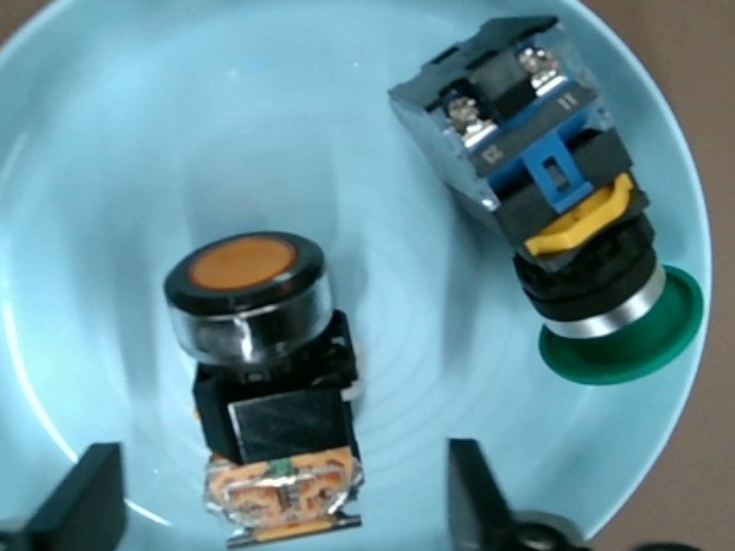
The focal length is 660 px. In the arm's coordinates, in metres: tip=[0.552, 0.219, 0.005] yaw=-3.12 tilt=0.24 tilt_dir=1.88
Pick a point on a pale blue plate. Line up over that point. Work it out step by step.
Pale blue plate: pixel (193, 97)
Where the gripper would land: (287, 464)
Error right in the picture: about -0.017 m
Error up in the picture: about 0.089 m
Picture right, in the arm's axes = (cos(yaw), sin(yaw)) = (cos(-3.12), sin(-3.12)) = (-1.000, -0.022)
Picture up, in the arm's axes = (-sin(yaw), cos(yaw)) = (0.022, -1.000)
Move = error right * picture right + error up * picture up = -0.017 * (-1.000, -0.022) + 0.089 * (0.022, -1.000) = (0.019, -0.089) m
New position = tip + move = (0.552, 0.219) + (0.019, -0.089) = (0.571, 0.130) m
Length of the move = sqrt(0.019^2 + (-0.089)^2) = 0.091 m
Lined up before the move (within 0.02 m)? 0.091 >= 0.02, so no
